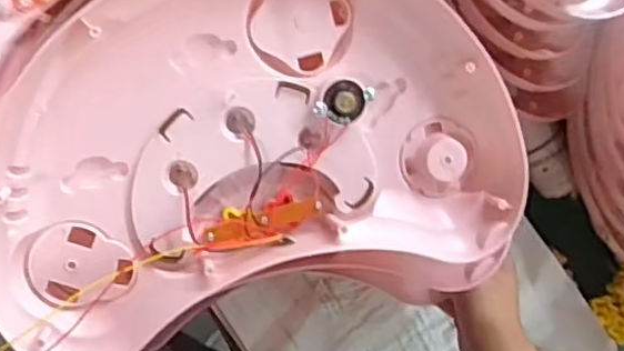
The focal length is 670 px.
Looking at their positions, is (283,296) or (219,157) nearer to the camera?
(219,157)

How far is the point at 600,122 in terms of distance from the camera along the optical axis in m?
0.544

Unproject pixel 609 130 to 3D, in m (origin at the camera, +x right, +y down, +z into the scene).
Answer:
(0.223, -0.035, 0.531)

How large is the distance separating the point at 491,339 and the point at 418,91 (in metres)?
0.184

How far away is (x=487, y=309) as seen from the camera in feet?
1.644

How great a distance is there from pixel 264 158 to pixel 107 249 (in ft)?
0.381

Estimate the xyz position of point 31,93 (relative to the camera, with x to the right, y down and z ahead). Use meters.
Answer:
(-0.166, -0.048, 0.379)

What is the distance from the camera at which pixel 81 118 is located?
40.4 centimetres

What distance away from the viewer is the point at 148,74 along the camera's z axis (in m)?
0.416

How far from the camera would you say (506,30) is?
19.59 inches

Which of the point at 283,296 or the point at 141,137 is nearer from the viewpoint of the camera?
the point at 141,137

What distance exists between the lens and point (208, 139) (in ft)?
1.377

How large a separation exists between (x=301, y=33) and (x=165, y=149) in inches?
4.48

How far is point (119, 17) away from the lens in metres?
0.390

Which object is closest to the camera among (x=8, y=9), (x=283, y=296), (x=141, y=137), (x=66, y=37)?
(x=66, y=37)

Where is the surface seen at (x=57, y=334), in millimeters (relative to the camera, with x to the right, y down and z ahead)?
(-156, 97, 398)

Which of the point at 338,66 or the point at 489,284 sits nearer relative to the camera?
the point at 338,66

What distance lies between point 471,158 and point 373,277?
0.425 ft

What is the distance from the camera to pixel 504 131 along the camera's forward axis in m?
0.445

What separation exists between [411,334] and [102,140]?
1.136 feet

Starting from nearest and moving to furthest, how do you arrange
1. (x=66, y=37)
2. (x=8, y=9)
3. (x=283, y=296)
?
(x=66, y=37)
(x=8, y=9)
(x=283, y=296)

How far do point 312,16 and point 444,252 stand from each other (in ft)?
0.567

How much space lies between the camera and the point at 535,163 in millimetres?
636
